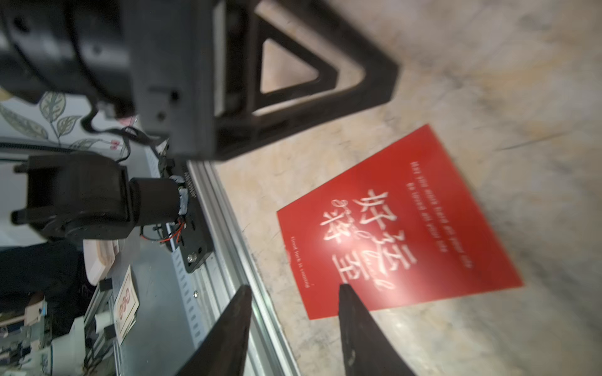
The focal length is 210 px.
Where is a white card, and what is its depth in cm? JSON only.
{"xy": [126, 303], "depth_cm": 46.9}
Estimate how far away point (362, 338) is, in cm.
6.6
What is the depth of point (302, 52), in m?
0.148
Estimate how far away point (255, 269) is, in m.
0.223
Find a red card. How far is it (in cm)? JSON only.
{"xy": [389, 231], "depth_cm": 14.2}
